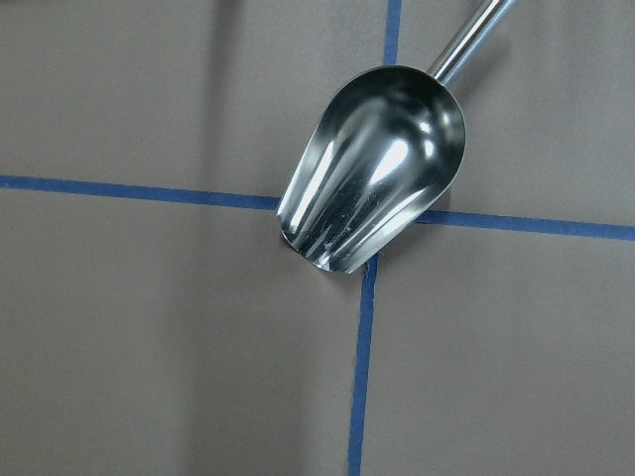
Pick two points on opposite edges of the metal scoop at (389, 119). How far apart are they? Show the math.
Physical size ≈ 9.3 cm
Opposite edges: (339, 91), (461, 159)
Size in pixels = √((461 − 339)² + (159 − 91)²) = 140 px
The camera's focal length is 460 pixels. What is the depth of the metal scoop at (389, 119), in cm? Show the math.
Depth = focal length × physical size ÷ size in pixels = 460 × 9.3 ÷ 140 = 30.6 cm
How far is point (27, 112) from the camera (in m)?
0.364
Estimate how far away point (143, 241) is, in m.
0.351
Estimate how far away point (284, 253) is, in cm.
34.4
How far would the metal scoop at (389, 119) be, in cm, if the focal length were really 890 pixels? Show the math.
Depth = focal length × physical size ÷ size in pixels = 890 × 9.3 ÷ 140 = 59.1 cm
